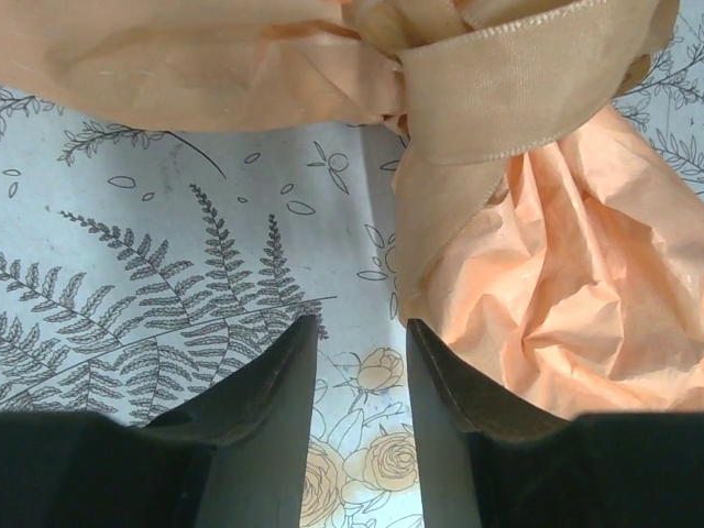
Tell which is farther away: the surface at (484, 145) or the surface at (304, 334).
The surface at (304, 334)
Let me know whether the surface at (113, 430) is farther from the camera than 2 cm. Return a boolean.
True
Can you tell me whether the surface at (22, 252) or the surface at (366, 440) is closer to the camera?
The surface at (22, 252)
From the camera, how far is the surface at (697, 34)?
~17.3 cm
